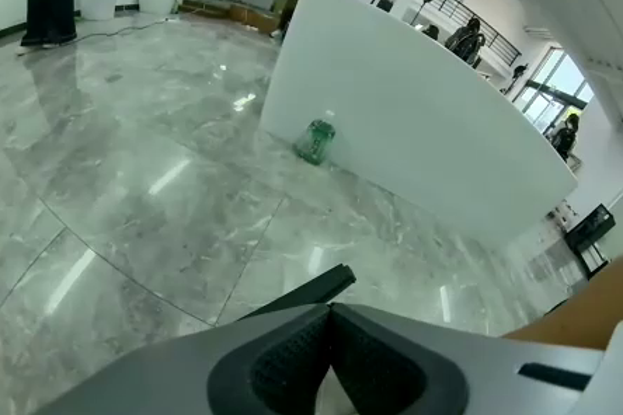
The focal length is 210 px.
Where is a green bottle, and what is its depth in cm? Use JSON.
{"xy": [310, 146], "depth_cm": 75.5}
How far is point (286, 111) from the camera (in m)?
0.77
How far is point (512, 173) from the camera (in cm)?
72.8
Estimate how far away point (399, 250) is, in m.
0.69
